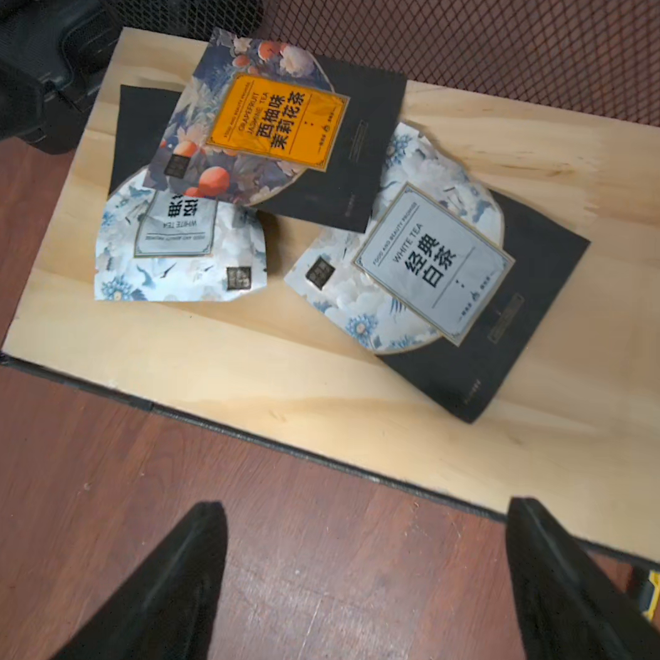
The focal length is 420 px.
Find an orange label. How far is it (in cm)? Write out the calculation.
Pixel: (277, 119)
Edges: (221, 107), (336, 134)
Size in the image = √((336 - 221)² + (134 - 107)²) = 118 px
Physical size ≈ 5.2 cm
Distance from the camera = focal length × physical size / size in the image = 420 × 5.2 / 118 = 18.5 cm
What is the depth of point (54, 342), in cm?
18.1
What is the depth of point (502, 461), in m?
0.156
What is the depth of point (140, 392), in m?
0.173
